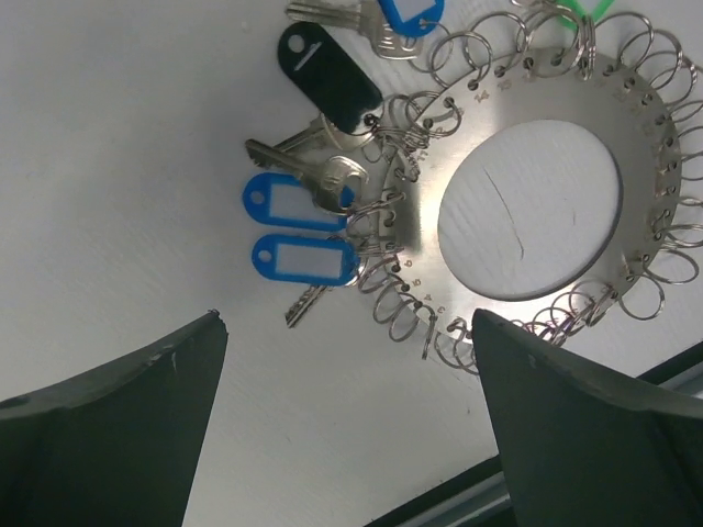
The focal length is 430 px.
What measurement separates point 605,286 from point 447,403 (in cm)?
10.2

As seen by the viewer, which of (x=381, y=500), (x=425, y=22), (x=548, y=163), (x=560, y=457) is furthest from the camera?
(x=381, y=500)

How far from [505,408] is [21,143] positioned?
19.9 centimetres

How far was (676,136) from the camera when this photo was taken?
0.597 feet

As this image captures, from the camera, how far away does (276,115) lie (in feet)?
0.553

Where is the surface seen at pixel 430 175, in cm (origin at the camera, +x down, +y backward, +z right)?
(-4.0, -18.3, 3.3)

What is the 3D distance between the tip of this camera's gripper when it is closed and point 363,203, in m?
0.059

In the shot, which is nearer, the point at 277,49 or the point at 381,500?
the point at 277,49

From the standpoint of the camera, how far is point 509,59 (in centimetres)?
16.6

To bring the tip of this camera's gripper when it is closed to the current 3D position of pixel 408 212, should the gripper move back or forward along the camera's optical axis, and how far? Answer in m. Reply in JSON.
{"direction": "forward", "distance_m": 0.040}

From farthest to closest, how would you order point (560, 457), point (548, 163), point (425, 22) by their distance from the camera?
point (548, 163) → point (425, 22) → point (560, 457)

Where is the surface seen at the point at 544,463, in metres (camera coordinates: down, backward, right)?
(0.044, -0.096, 0.043)

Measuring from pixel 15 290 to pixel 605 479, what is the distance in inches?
9.02

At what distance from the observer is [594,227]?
19.8cm

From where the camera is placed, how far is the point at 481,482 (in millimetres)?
268

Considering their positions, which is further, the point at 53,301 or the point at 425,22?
the point at 53,301

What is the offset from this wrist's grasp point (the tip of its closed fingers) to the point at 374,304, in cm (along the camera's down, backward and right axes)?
(-0.1, -5.7, 1.2)

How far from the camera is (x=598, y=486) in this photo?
0.075 meters

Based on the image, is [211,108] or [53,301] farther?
[53,301]

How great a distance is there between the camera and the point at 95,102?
0.162 metres

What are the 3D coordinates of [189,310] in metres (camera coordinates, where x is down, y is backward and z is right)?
(0.019, -0.201, -0.077)

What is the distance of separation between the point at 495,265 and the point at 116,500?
0.172 metres

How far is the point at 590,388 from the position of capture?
0.081m

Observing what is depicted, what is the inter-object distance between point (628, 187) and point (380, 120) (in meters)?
0.116

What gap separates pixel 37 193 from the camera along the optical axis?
0.174m

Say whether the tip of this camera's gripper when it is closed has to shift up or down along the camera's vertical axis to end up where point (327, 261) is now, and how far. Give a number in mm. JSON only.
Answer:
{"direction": "up", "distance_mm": 21}
